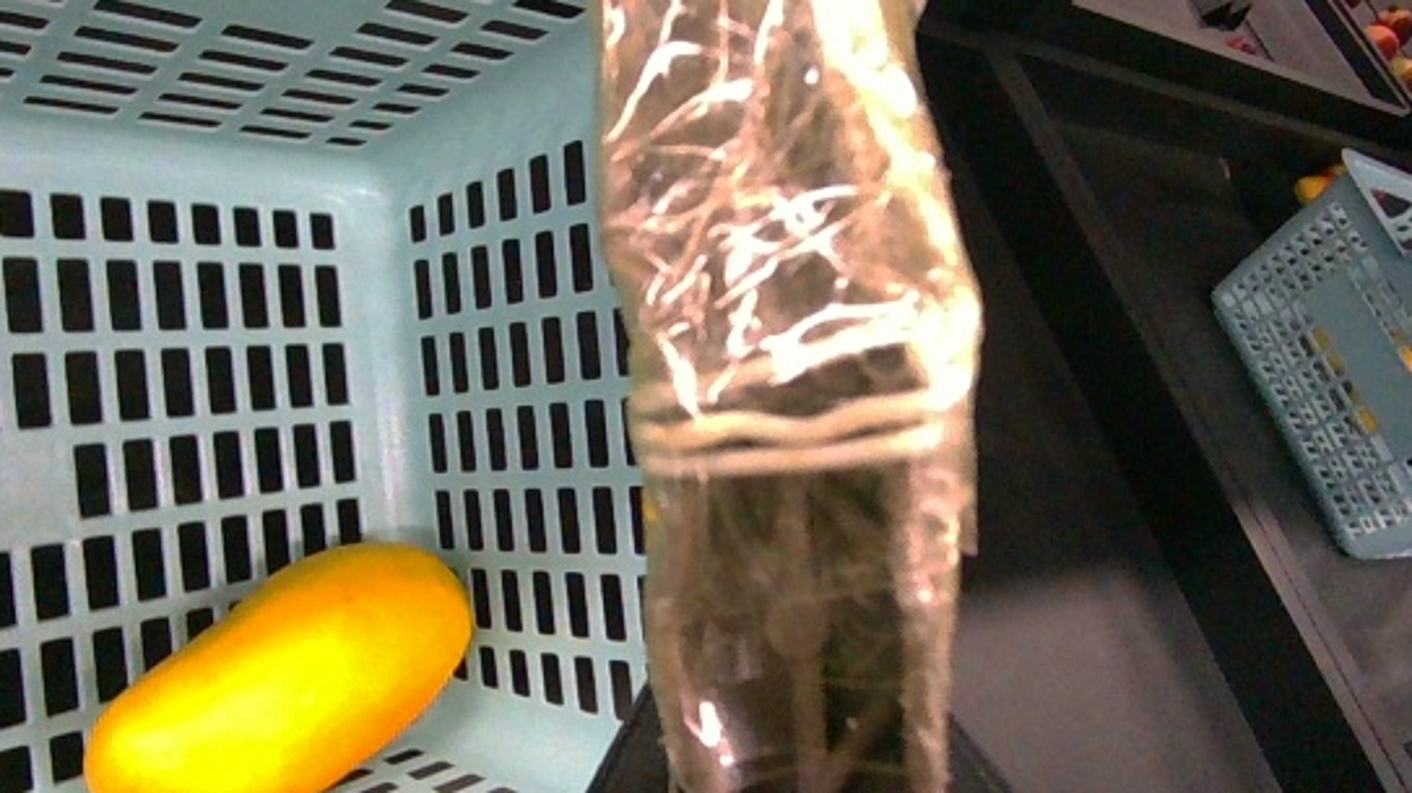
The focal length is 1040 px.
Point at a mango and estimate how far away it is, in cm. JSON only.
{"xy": [341, 648], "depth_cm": 27.6}
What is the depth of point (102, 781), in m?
0.259
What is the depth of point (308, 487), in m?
0.326
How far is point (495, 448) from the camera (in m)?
0.325
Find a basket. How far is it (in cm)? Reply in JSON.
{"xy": [1363, 336], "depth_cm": 121.5}
